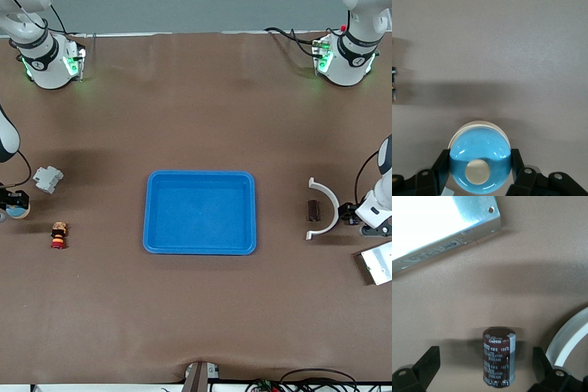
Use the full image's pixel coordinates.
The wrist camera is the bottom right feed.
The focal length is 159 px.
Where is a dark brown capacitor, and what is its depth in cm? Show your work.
Pixel: (499, 360)
Opposite edges: (483, 357), (515, 357)
Apparent size = 515 - 483 = 32 px
Real size ≈ 2.7 cm
Depth = focal length * real size / apparent size = 159 * 2.7 / 32 = 13.4 cm
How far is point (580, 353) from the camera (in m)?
0.158
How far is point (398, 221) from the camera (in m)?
0.108
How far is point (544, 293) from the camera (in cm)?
14.9
